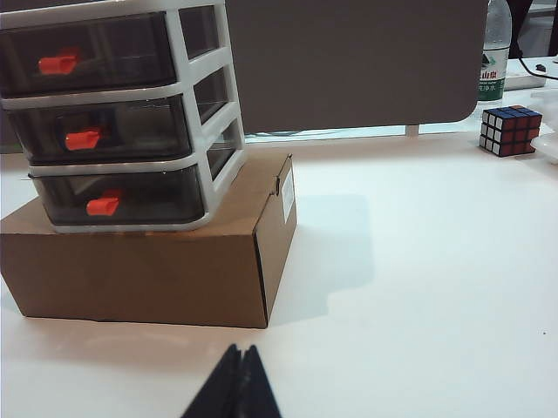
<question>how much distance between gripper fingers and the brown cardboard box at (x=148, y=261)
In metres, please. A rough figure will do.</question>
<answer>0.24</answer>
